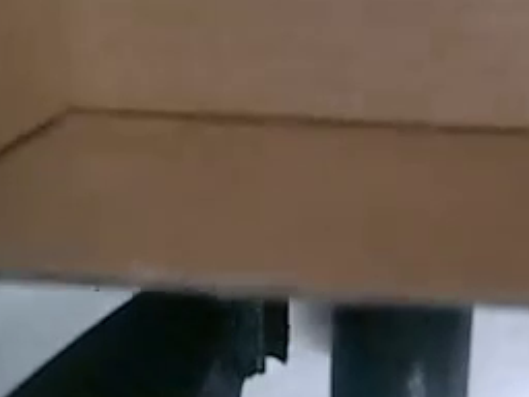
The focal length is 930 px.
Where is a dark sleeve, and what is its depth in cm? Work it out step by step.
Location: (401, 375)
Opposite edges: (331, 376), (468, 376)
Size in pixels = 468 − 331 = 137 px
Actual size ≈ 1.8 cm
Depth = focal length × actual size / size in pixels = 930 × 1.8 / 137 = 12.2 cm
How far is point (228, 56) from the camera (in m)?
0.124
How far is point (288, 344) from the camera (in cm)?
12.7
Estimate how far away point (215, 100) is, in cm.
12.6
